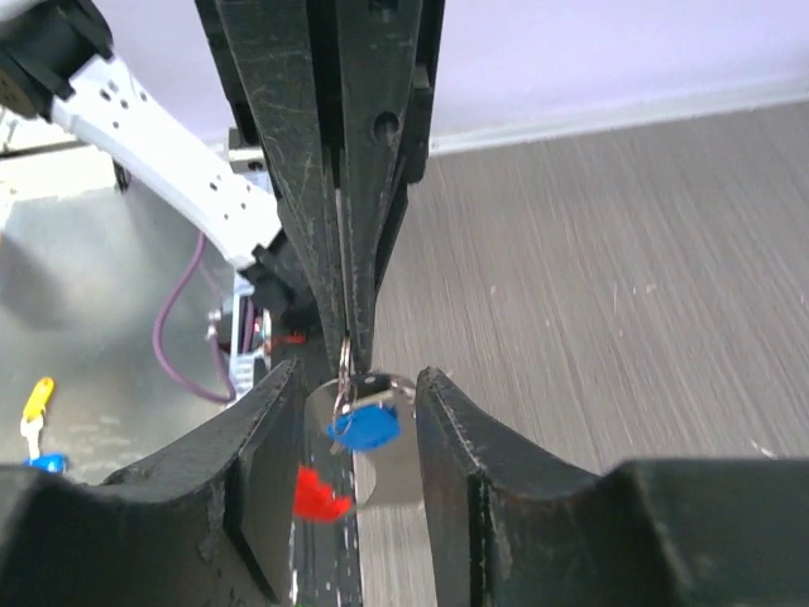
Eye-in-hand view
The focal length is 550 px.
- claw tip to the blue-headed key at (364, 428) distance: 5 cm
